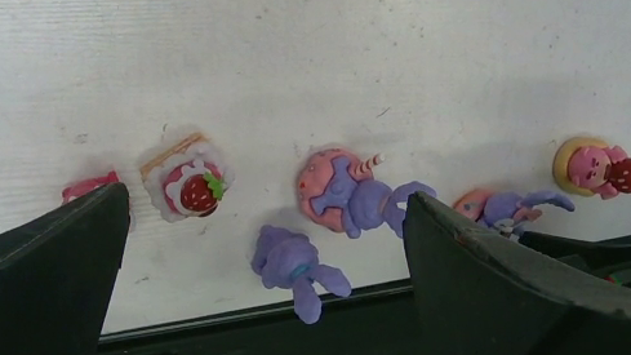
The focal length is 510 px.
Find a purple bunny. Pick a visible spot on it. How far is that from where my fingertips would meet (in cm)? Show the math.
Where the fingertips would meet: pixel (264, 199), depth ≈ 14.9 cm
Purple bunny: pixel (285, 261), depth ≈ 32.9 cm
Forward = object depth − fingertip depth = 32.9 − 14.9 = 18.0 cm
Right of the fingertips ≈ 0.8 cm
Down from the fingertips ≈ 6.1 cm
Distance = √(forward² + right² + down²) = √(18.0² + 0.8² + 6.1²) = 19.0 cm
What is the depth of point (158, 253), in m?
0.350
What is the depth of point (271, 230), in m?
0.369
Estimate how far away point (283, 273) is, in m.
0.328
